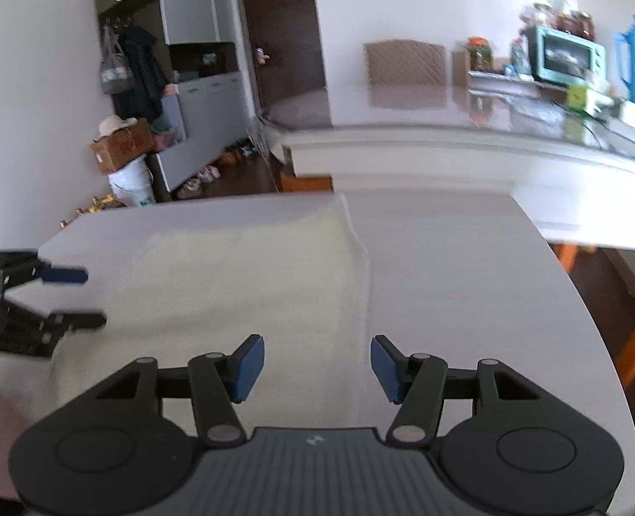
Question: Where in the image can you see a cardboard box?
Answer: 123,145

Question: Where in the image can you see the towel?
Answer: 247,287

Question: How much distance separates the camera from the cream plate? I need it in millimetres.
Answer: I'd need a view that shows the cream plate, and this one doesn't.

